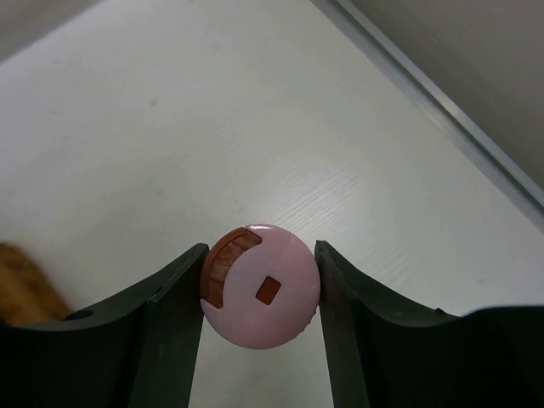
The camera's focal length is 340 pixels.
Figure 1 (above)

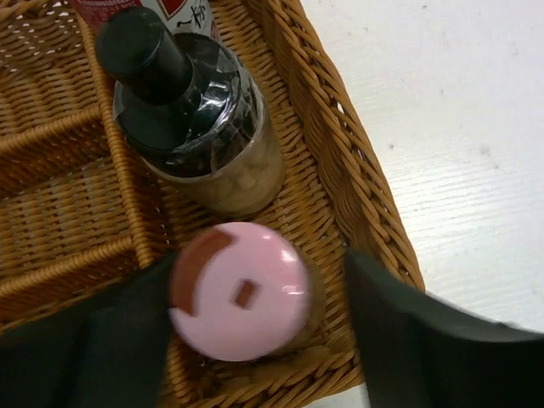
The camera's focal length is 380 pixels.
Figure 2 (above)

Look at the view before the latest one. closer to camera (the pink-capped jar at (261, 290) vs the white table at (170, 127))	The pink-capped jar
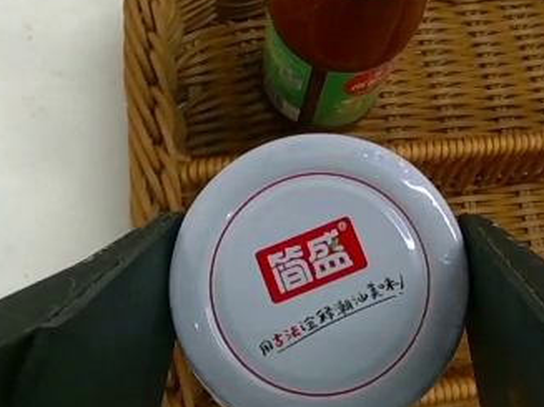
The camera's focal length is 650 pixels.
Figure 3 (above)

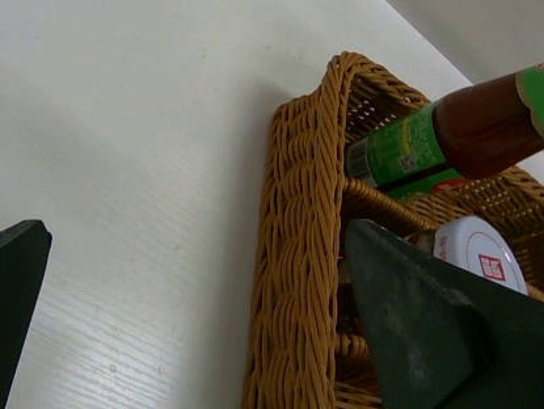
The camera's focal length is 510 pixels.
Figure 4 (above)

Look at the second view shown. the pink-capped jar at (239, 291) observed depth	11.2 centimetres
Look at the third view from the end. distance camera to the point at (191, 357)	18.7 centimetres
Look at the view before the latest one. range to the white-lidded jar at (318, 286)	12.7 centimetres
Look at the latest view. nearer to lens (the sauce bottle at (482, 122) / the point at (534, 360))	The point at (534, 360)
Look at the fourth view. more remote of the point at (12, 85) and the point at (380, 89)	The point at (380, 89)
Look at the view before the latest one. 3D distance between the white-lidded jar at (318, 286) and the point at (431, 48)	21.0 centimetres
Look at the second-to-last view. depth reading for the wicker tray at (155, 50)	24.3 centimetres
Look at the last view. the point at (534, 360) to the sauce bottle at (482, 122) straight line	23.4 centimetres
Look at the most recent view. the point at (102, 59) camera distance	27.5 centimetres
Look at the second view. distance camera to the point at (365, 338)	10.9 centimetres
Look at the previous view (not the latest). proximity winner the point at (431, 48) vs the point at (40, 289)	The point at (40, 289)
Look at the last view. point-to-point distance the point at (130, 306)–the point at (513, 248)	36.5 centimetres
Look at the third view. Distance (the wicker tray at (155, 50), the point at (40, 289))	15.6 centimetres
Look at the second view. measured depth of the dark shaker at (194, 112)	14.0 centimetres
